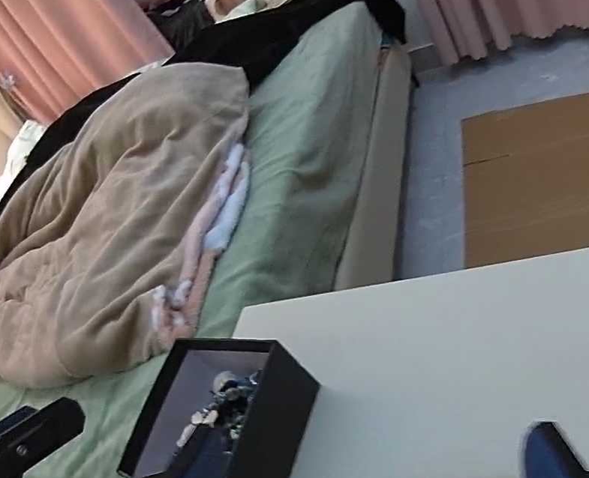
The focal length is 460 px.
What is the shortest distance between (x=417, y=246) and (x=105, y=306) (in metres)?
0.733

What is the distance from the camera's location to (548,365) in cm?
23.1

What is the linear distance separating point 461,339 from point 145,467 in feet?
0.795

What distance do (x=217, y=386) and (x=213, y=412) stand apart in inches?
1.04

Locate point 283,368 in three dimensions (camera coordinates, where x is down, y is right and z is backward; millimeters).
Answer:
(82, -8, -286)

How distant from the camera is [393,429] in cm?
26.0

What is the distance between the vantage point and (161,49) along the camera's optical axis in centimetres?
178.5

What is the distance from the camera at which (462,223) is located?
3.249 feet

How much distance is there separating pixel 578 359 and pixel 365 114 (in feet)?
2.536

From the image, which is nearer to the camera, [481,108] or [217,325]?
[217,325]

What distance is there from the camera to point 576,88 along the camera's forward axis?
3.671ft

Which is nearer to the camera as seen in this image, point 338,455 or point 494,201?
point 338,455

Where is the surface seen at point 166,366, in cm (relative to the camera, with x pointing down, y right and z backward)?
(9.3, -9.9, -33.2)

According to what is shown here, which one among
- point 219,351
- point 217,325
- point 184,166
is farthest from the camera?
point 184,166

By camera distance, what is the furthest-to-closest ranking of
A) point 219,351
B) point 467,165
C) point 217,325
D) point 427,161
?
point 427,161 > point 467,165 > point 217,325 > point 219,351

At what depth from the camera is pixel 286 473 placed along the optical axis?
272 mm

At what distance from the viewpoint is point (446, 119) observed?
1339 millimetres

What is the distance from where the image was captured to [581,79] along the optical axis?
1.144m

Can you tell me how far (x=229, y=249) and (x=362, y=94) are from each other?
0.551m

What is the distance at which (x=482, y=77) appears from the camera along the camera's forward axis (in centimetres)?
142.0

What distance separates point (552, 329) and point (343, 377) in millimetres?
146

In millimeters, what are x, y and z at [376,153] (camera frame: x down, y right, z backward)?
(-175, 160, -914)

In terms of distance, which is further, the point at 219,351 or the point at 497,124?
the point at 497,124
